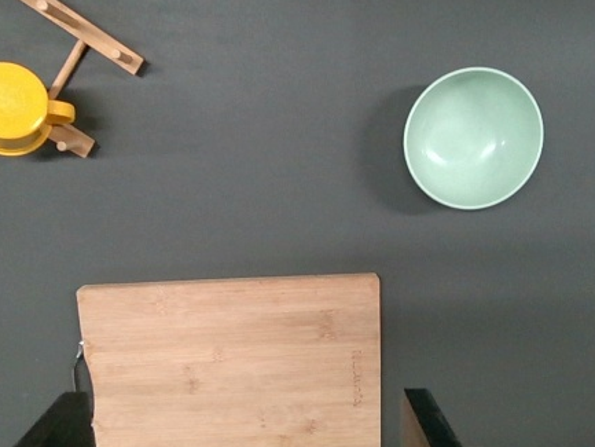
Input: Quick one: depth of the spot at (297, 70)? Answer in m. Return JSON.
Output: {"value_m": 0.550}
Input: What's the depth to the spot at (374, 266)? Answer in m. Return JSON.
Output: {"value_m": 0.591}
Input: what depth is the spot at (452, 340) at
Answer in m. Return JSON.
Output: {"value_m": 0.610}
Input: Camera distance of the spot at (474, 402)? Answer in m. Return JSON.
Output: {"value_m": 0.625}
